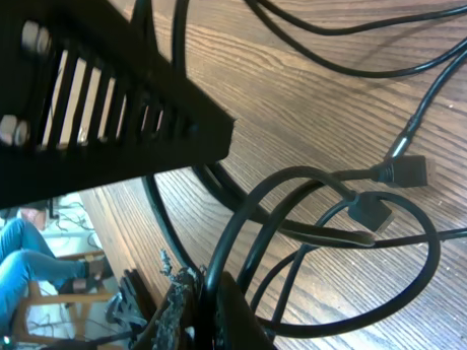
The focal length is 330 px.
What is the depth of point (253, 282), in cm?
33.1
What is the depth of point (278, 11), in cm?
34.6
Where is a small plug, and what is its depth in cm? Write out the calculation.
Pixel: (405, 171)
Edges: (403, 156), (403, 187)
Span in pixels = 187 - 156 = 31 px
Actual span ≈ 2.0 cm
Distance = focal length * actual span / span in pixels = 330 * 2.0 / 31 = 21.3 cm
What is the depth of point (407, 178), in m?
0.22
